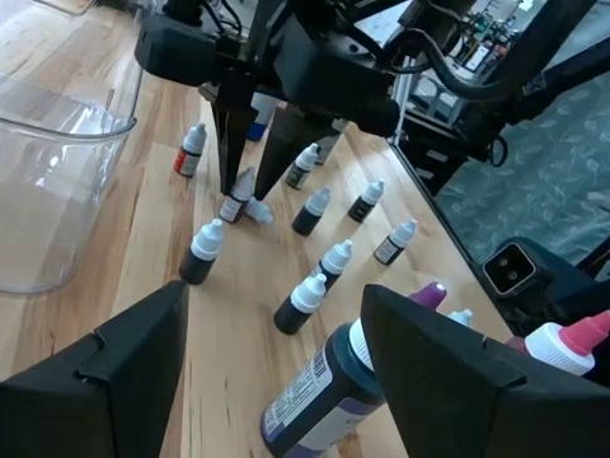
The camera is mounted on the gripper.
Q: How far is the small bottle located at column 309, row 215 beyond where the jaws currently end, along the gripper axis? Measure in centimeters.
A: about 24.1 cm
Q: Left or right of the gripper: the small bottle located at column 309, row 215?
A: right
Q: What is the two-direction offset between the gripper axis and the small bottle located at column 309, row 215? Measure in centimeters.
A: right 4.3 cm; down 5.1 cm
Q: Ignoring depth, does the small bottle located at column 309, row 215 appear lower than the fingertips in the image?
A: no
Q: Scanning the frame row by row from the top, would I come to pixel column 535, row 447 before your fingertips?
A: no
